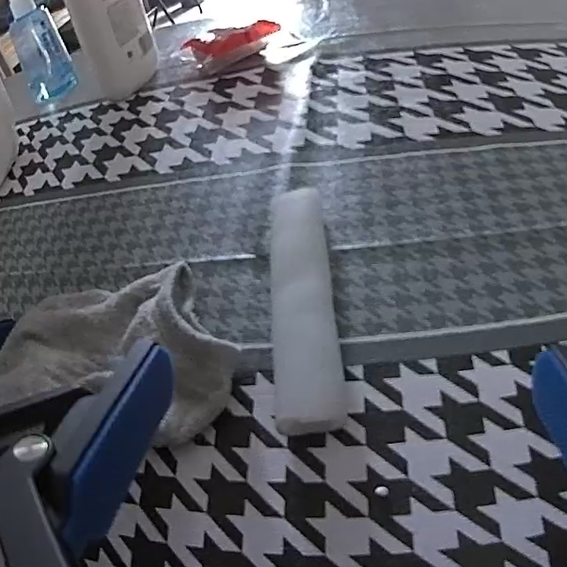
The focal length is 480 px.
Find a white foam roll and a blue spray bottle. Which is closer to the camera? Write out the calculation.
White foam roll: pixel (303, 309), depth ≈ 16.2 cm
Blue spray bottle: pixel (36, 49), depth ≈ 34.9 cm
Depths: 16.2 < 34.9
Closer to the camera: white foam roll
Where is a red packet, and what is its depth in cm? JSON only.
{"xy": [232, 42], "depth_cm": 32.7}
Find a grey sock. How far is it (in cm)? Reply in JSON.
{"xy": [115, 332], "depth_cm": 16.4}
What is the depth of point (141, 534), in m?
0.11
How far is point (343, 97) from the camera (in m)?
0.28
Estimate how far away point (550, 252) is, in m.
0.18
